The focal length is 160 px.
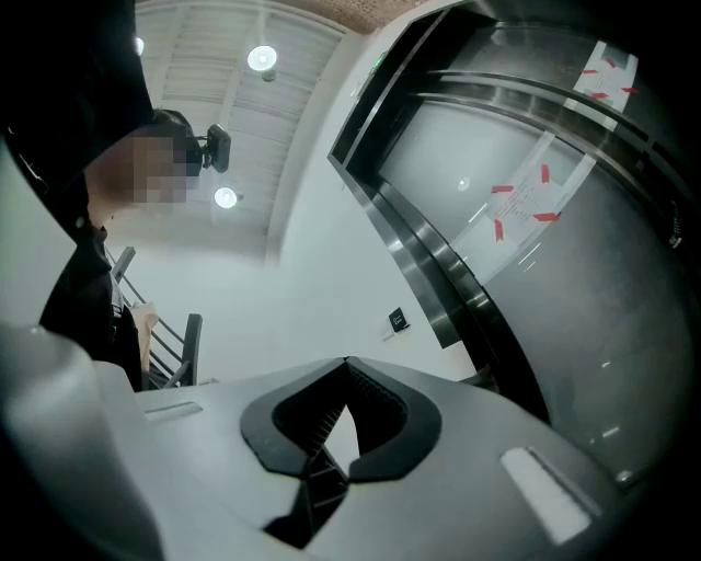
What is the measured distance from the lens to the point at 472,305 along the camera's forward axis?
1.979 ft

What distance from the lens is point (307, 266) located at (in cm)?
208.7

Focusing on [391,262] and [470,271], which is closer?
[470,271]

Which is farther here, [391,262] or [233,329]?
[233,329]

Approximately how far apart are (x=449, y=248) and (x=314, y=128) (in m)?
4.44

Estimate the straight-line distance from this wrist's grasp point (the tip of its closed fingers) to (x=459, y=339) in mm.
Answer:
507

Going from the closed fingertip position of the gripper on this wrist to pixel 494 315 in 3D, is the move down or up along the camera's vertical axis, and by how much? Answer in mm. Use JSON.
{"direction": "down", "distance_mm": 90}

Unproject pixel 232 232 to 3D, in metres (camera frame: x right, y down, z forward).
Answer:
(-3.851, -1.495, 4.643)

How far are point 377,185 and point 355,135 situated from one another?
0.92 meters

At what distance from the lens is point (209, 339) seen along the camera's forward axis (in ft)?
9.48

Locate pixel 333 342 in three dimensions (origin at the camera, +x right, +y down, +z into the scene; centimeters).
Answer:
(-13.6, 50.4, 125.3)

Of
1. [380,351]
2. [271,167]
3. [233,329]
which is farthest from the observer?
[271,167]

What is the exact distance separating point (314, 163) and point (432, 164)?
105.00 inches

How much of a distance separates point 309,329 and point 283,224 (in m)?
4.22

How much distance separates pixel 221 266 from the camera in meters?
3.91

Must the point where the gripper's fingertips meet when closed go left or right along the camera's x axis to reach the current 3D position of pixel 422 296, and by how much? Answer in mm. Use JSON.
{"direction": "right", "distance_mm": 275}

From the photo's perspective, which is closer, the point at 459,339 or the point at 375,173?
the point at 459,339

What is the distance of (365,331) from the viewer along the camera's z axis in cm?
93.9

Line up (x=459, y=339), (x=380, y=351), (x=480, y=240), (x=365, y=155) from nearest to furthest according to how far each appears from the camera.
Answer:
(x=459, y=339) → (x=480, y=240) → (x=380, y=351) → (x=365, y=155)

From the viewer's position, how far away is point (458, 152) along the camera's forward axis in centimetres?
67.2

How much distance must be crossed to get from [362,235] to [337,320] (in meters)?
0.65

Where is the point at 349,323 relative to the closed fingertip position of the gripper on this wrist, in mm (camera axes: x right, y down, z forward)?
(2, 252, 984)

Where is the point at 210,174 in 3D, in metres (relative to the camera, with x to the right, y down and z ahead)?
(-3.973, -2.952, 3.399)

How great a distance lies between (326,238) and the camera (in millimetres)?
1625

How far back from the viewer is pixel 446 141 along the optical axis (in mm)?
728

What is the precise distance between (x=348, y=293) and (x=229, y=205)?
5.07 meters

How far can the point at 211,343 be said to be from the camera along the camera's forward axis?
2868 millimetres
